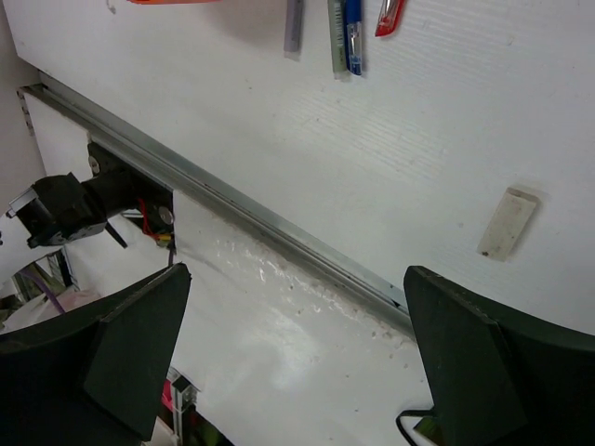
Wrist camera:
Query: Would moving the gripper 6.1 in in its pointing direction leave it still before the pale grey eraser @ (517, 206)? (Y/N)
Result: N.
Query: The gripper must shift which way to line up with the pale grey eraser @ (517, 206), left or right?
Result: Right, as far as I can tell.
